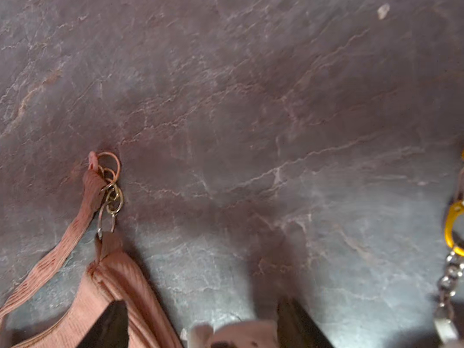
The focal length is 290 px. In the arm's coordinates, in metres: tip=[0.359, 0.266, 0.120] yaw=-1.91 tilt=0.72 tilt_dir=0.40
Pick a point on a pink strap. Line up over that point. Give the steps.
Pink strap: at (52, 261)
Where the gripper would land: (285, 243)
Gap right in the picture ≈ -0.221 m
Gap up in the picture ≈ -0.043 m
Picture right, in the arm's axes = (cos(yaw), sin(yaw)) = (cos(-1.91), sin(-1.91)) = (-0.333, -0.943)
Picture up, in the arm's axes = (-sin(yaw), cos(yaw)) = (0.943, -0.333)
Move = gap right × picture right + gap up × picture up = -0.221 × (-0.333, -0.943) + (-0.043) × (0.943, -0.333) = (0.033, 0.223) m
Goal = tip + move = (0.359, 0.266) + (0.033, 0.223) = (0.392, 0.489) m
Length of the move = √(0.033² + 0.223²) = 0.225 m
Lined up before the move (within 0.02 m)? 0.225 ≥ 0.02, so no
